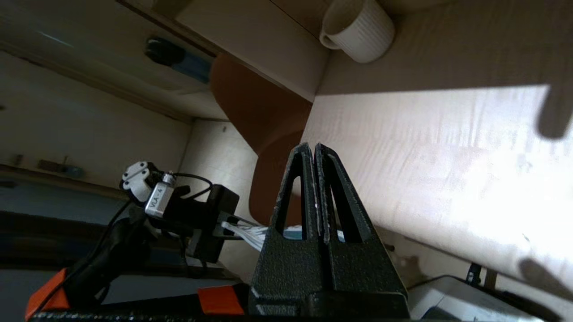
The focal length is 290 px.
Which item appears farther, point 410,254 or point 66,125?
point 66,125

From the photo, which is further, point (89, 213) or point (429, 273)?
point (89, 213)

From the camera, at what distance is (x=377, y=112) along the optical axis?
0.482m

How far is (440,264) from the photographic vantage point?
41.11 inches

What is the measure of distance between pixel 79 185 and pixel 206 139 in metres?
1.038

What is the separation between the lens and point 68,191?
2105 mm

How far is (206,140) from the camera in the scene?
267.2 cm

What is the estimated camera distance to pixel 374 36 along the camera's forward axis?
0.485 meters

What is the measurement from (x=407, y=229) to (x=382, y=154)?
0.118m

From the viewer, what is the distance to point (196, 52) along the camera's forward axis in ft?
3.651

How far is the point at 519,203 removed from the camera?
30.5 centimetres

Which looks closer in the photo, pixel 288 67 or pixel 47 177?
pixel 288 67

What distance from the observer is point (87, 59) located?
1647mm

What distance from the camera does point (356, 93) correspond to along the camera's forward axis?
0.532 meters

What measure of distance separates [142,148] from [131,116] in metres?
0.283

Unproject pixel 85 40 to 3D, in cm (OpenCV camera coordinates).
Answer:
(-93.2, -55.4, 132.6)

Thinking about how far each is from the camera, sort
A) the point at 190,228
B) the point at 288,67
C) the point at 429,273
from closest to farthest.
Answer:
the point at 190,228 → the point at 288,67 → the point at 429,273

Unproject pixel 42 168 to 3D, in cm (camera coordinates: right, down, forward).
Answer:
(-172.1, 5.8, 202.0)

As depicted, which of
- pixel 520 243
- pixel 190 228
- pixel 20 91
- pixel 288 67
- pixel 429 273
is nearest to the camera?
pixel 520 243

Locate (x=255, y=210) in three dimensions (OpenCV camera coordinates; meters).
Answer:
(-0.129, 0.202, 1.173)

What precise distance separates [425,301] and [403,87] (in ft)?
2.110

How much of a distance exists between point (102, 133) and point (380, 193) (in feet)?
7.992

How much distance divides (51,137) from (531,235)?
261.5 centimetres
